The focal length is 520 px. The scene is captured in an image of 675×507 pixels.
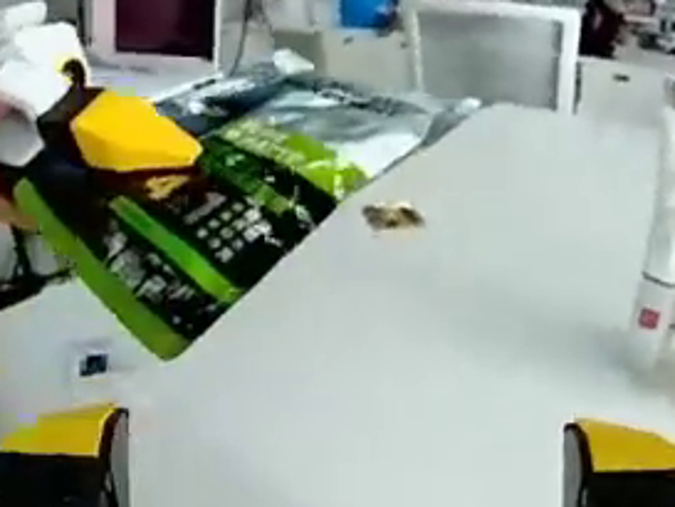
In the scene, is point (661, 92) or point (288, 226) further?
point (661, 92)

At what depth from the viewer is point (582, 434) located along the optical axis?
9.8 centimetres

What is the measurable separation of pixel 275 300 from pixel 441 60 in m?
1.00

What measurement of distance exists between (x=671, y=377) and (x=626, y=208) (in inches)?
13.28

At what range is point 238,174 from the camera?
172 mm

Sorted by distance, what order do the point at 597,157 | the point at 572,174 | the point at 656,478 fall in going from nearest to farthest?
the point at 656,478, the point at 572,174, the point at 597,157

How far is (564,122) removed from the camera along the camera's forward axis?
38.73 inches

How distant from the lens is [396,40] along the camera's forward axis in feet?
8.35

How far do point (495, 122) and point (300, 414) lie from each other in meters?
0.81

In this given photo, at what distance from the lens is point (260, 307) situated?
1.399ft

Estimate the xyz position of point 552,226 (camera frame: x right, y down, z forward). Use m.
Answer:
(0.243, -0.026, 0.558)

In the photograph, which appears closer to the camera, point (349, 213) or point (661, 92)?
point (349, 213)

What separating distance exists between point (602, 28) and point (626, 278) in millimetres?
2183

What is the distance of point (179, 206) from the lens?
163mm

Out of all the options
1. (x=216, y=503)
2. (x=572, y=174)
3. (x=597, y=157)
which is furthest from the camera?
(x=597, y=157)

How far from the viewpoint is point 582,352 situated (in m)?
0.36

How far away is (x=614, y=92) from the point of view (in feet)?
6.55

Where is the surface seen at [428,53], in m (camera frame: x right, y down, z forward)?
(0.230, -0.497, 1.226)

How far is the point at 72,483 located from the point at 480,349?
1.103 feet

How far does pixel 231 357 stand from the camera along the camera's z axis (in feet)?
1.21

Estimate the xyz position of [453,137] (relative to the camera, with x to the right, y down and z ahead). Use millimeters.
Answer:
(201, -197, 868)

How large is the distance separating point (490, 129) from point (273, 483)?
0.81m

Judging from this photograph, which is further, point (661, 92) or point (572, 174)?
point (661, 92)
